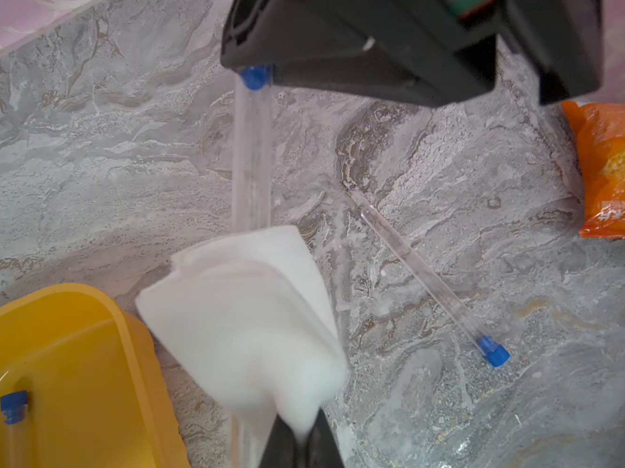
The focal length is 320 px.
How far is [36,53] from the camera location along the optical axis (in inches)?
14.35

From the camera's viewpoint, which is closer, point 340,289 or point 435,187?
point 340,289

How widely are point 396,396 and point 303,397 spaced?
0.20 meters

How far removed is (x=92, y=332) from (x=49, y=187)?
0.15 metres

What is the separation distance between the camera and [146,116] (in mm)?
336

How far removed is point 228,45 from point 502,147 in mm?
303

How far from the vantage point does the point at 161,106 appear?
0.34 meters

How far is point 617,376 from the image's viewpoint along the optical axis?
0.26 m

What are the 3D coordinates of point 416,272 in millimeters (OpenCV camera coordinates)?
(90, 32, 279)

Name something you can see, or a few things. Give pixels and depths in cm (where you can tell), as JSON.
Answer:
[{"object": "table", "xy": [48, 185], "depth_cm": 30.8}, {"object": "test tube", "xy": [250, 161]}]

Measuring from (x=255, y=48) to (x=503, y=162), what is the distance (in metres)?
0.31

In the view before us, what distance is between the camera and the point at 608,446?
24.0cm

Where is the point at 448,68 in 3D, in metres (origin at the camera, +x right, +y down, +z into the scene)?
(0.029, -0.034, 0.071)

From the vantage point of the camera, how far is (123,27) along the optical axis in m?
0.38

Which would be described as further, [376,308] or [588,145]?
[588,145]

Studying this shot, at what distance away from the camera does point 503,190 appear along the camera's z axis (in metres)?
0.31

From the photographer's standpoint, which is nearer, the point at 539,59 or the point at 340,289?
the point at 539,59

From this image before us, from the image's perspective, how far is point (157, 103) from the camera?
1.120ft
